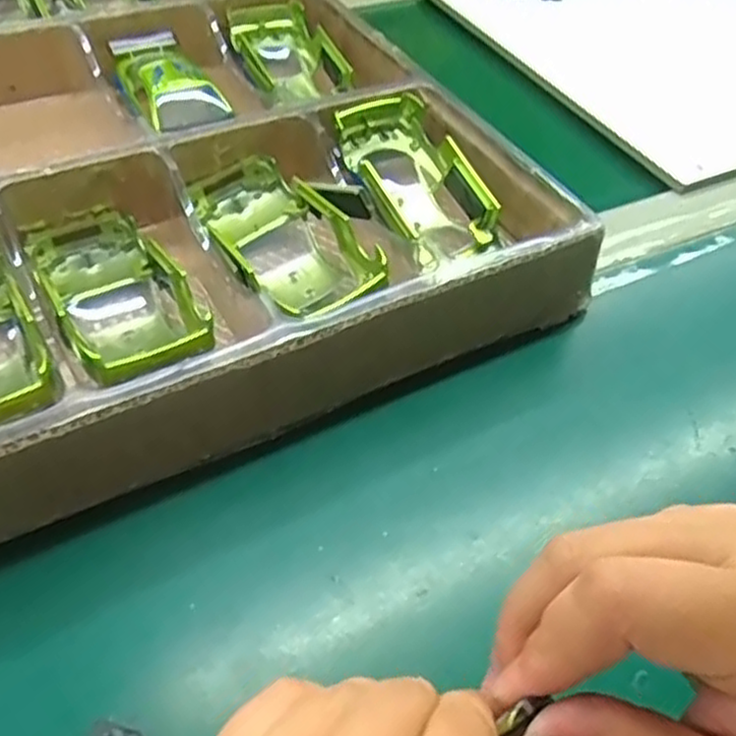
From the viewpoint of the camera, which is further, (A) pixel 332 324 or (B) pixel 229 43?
(B) pixel 229 43

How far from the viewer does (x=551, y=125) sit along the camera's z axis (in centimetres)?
53.5

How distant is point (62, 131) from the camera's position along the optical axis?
458 millimetres

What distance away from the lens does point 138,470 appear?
11.55 inches

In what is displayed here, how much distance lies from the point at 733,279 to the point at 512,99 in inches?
8.75

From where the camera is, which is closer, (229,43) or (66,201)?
(66,201)

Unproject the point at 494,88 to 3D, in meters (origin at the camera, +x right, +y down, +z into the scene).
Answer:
(0.095, -0.209, 0.568)

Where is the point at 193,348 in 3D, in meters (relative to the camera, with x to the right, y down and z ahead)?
(-0.067, -0.008, 0.293)

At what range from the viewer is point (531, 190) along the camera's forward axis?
0.387 meters

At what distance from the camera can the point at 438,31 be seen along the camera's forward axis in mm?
605

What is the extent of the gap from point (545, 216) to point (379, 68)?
17.5 centimetres

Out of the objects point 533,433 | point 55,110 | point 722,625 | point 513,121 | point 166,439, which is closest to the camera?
point 722,625

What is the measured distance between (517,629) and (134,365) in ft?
0.583

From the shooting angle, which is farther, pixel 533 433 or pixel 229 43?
pixel 229 43

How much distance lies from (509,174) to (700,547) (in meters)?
0.279

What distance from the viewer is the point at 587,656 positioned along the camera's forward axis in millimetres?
152

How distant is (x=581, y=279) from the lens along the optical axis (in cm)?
36.3

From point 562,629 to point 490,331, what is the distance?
0.215 m

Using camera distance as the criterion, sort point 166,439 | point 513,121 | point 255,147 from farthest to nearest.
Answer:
1. point 513,121
2. point 255,147
3. point 166,439

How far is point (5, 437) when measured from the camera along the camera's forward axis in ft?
0.847

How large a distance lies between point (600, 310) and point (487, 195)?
0.084m

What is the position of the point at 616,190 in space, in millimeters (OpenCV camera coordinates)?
(171, -122, 521)

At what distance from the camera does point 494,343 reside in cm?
36.7
